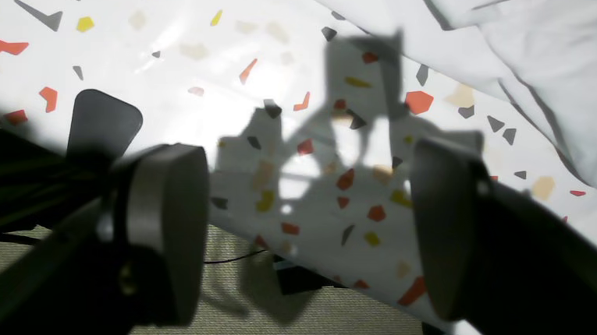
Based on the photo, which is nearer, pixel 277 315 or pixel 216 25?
pixel 216 25

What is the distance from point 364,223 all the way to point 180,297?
0.165 meters

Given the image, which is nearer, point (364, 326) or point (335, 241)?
point (335, 241)

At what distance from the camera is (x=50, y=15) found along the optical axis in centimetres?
22.9

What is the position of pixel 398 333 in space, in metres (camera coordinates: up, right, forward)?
(-0.442, 0.266, 1.119)

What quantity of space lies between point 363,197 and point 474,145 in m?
0.068

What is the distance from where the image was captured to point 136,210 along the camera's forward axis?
0.261 feet

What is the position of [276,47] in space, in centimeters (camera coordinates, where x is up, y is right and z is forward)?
(6.4, -1.1, 23.1)

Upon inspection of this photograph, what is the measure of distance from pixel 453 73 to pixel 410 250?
0.101 m

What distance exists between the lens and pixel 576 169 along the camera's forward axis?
0.774 ft

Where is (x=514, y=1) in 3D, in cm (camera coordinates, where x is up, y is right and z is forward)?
(8.6, 11.3, 22.5)

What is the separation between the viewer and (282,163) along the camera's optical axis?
237 mm

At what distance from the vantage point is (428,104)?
0.770ft

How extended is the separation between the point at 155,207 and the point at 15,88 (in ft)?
0.673

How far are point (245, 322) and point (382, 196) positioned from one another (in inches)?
38.24

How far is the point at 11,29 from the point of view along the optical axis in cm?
23.0

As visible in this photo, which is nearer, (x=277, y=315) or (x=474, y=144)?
(x=474, y=144)

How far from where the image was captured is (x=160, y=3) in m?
0.228

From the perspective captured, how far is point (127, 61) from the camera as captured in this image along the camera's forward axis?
230 millimetres

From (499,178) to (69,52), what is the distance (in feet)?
0.799

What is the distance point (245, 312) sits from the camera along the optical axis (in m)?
1.104
